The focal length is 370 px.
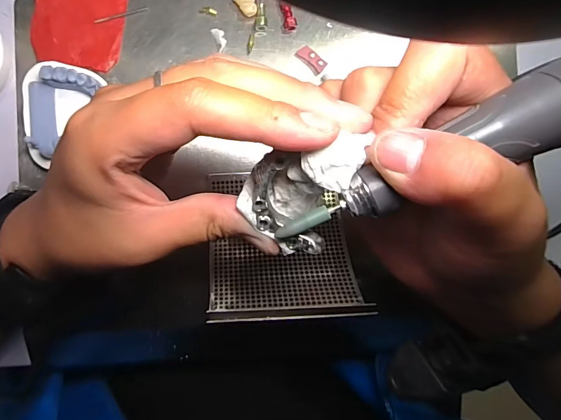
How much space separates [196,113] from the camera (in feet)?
0.400

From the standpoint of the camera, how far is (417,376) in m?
0.230

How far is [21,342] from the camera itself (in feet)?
0.910

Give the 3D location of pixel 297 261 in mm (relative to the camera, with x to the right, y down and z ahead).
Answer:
(11, 37, 277)

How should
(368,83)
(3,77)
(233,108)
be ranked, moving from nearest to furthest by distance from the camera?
(233,108) → (368,83) → (3,77)

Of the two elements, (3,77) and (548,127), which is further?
(3,77)

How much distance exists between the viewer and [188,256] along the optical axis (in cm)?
28.6

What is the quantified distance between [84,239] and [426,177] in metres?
0.139

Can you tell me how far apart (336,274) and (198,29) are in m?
0.216

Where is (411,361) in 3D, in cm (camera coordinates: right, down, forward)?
(7.4, 8.7, 23.3)

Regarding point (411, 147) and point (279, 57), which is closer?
point (411, 147)

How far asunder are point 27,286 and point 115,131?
0.382 ft

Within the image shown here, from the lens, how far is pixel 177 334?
0.296 meters

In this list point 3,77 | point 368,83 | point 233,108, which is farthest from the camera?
point 3,77

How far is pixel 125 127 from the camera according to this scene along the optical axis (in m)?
0.126

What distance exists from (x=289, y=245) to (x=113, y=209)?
7.5 cm

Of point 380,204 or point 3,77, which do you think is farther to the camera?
point 3,77

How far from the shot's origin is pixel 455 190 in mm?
120

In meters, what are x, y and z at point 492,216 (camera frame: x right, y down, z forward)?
(0.064, 0.001, 0.125)

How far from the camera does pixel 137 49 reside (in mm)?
278

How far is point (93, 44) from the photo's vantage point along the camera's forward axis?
275 mm

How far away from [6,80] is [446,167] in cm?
31.0

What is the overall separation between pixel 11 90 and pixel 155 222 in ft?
0.717
